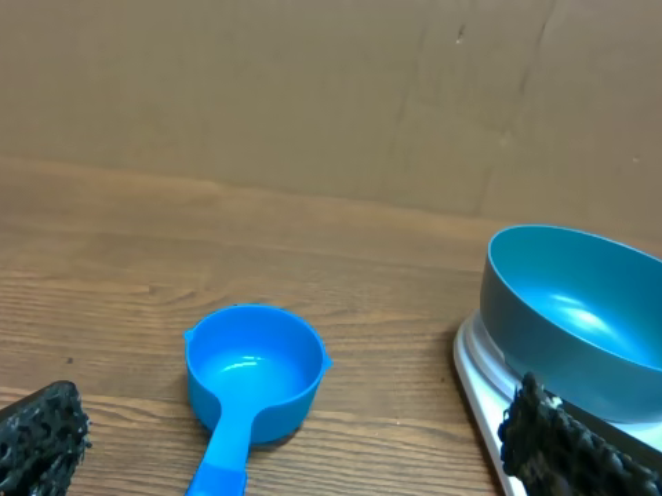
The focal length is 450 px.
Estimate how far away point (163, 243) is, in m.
0.457
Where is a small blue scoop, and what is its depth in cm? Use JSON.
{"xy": [258, 363], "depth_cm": 31.8}
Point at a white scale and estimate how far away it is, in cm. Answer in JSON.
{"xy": [488, 379], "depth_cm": 31.7}
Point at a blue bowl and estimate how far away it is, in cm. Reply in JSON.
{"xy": [604, 323], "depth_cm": 36.5}
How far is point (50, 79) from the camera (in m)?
0.547
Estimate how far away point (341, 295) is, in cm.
42.6
